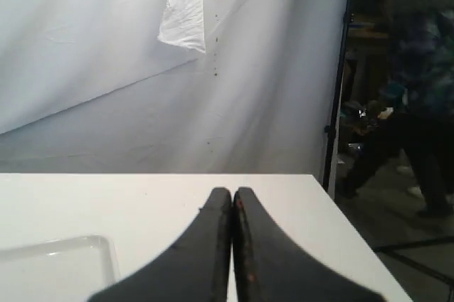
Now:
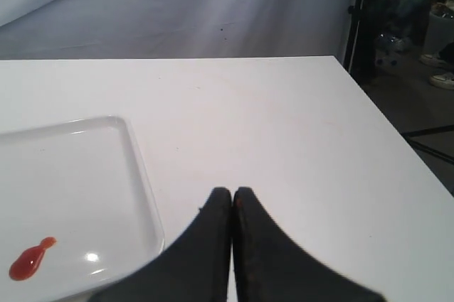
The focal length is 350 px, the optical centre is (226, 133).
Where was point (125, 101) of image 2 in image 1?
[110, 219]
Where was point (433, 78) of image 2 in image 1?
[410, 189]
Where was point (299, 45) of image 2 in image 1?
[281, 158]
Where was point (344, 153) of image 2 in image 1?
hidden
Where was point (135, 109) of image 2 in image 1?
[119, 227]
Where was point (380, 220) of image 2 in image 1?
out of view
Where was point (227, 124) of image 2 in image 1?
hidden
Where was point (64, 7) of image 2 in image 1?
[61, 120]
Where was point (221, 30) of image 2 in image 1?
[208, 143]
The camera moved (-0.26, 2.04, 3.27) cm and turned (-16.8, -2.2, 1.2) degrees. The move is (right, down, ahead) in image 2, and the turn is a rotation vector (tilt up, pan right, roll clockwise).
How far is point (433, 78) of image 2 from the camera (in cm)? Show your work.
In image 1: (410, 189)
Lens distortion: small
With the camera's turn undone = (410, 189) rotated by (16.8, 2.2, -1.2) degrees = (427, 82)
Shift in x = 427 - 433 = -6 px, too small to triangulate
Depth by eye ≈ 237.8 cm
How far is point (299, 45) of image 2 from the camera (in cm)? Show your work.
In image 1: (281, 158)
Lens distortion: small
With the camera's turn undone = (281, 158) rotated by (16.8, 2.2, -1.2) degrees = (296, 52)
Shift in y = 52 - 45 = 7 px, too small to triangulate
Depth by eye ≈ 126.7 cm
